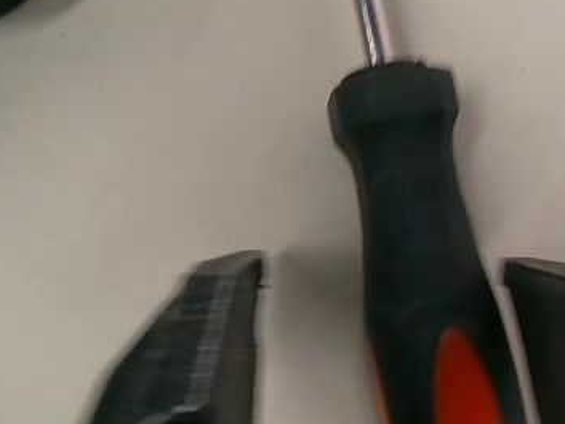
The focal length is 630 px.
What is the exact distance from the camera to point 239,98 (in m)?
0.115

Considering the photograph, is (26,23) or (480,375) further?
(26,23)

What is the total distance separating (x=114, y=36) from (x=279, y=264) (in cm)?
5.0

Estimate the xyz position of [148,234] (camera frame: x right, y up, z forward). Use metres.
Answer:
(-0.023, -0.004, 0.114)

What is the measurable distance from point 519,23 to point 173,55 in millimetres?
62

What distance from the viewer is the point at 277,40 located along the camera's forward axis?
11.6 centimetres

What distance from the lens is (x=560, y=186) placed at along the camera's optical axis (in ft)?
0.364

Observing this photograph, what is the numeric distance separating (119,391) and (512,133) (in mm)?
80

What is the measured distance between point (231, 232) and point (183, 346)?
0.043 meters

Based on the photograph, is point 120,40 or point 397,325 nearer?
point 397,325

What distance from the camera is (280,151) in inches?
4.49

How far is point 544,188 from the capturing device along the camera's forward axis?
111mm

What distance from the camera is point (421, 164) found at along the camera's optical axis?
10.0cm

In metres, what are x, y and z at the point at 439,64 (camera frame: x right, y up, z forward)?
(0.028, 0.026, 0.111)

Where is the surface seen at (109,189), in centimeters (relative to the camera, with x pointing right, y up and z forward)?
(-3.0, 0.4, 11.6)

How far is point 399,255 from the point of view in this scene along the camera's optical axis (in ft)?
0.320

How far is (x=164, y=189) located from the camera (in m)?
0.115

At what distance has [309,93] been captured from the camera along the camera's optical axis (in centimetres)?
11.5

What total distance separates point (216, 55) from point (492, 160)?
0.052 m
